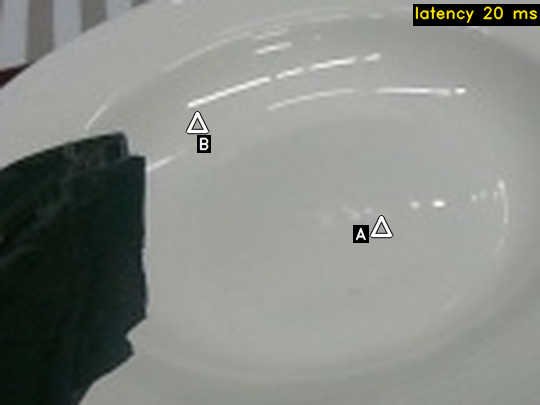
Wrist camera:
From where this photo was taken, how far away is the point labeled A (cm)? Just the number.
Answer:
22.3
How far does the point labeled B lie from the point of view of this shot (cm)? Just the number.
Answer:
26.4
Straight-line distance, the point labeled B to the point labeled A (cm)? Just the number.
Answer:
7.6
